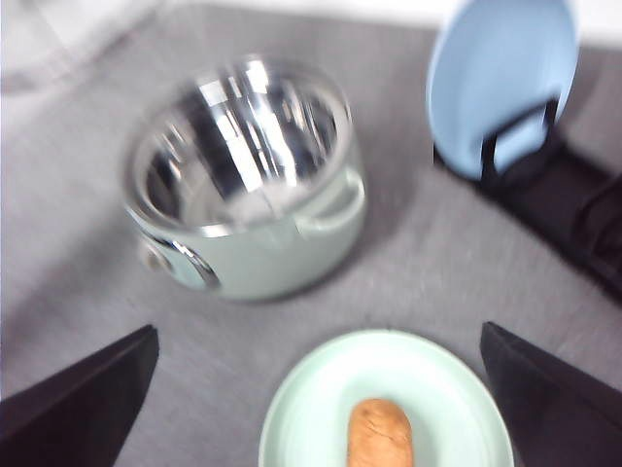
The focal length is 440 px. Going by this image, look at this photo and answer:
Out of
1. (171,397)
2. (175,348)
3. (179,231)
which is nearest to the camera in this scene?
(179,231)

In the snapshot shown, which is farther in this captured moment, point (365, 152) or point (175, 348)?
point (365, 152)

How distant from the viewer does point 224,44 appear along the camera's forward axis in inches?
32.90

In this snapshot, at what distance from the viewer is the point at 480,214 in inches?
19.59

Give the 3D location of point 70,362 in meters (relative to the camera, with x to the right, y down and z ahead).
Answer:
(-0.271, 0.142, 0.481)

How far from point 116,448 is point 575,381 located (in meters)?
0.092

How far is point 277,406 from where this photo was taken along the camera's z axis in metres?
0.385

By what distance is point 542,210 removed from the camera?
47.6 cm

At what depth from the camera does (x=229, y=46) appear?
0.827 metres

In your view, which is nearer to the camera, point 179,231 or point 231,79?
point 179,231

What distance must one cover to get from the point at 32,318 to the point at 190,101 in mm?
319

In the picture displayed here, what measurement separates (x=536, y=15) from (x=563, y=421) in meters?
0.498

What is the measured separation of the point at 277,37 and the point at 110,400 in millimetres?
825

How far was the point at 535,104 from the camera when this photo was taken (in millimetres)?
477

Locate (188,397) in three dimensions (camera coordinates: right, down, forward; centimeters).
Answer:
(-12.8, 16.1, 43.2)

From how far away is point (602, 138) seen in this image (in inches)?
20.81

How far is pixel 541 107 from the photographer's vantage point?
476 millimetres

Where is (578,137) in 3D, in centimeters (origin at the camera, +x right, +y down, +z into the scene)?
(31.5, -11.5, 53.6)

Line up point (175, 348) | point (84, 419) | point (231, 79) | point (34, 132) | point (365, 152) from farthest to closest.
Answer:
point (34, 132)
point (365, 152)
point (231, 79)
point (175, 348)
point (84, 419)

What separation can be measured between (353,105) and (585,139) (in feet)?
1.009

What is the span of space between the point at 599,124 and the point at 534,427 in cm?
57.0

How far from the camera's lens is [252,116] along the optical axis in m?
0.523

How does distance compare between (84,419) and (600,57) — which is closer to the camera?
(84,419)
